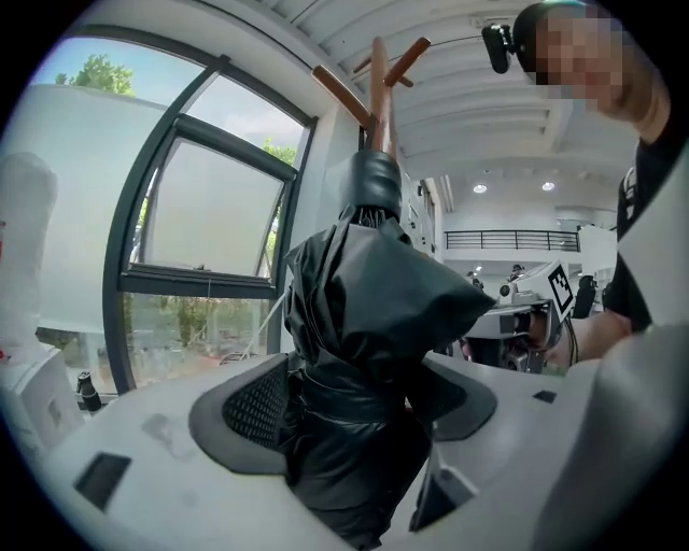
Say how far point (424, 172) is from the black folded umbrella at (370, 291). ~236.4 centimetres
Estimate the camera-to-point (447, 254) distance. Looks like 670.2 centimetres.
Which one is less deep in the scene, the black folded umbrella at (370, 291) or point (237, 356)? Looks like the black folded umbrella at (370, 291).
